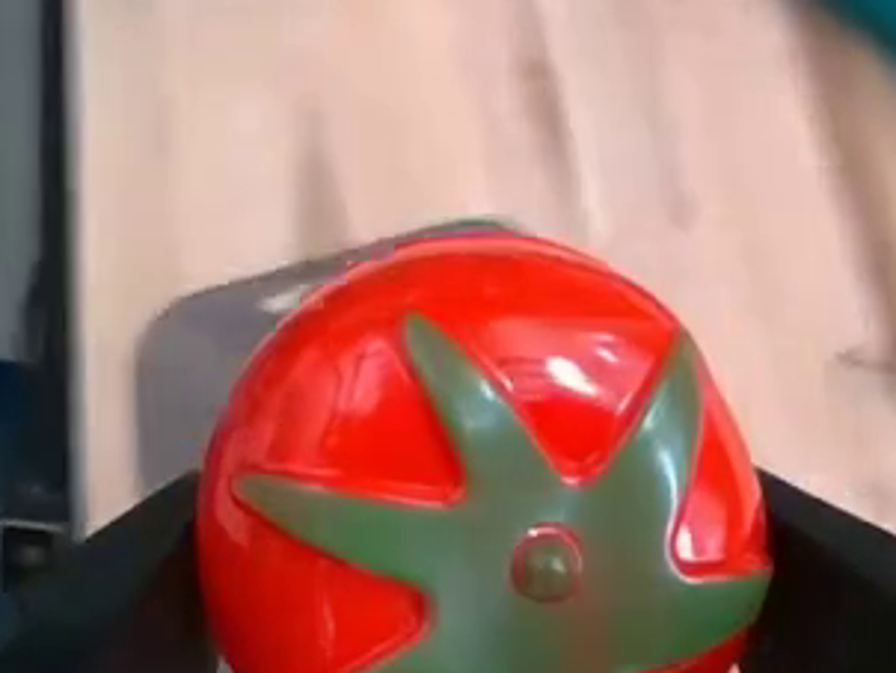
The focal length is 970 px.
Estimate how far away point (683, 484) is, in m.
0.080
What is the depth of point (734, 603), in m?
0.082
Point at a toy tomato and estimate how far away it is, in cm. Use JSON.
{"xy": [482, 520], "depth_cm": 7.7}
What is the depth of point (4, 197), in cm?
153.5
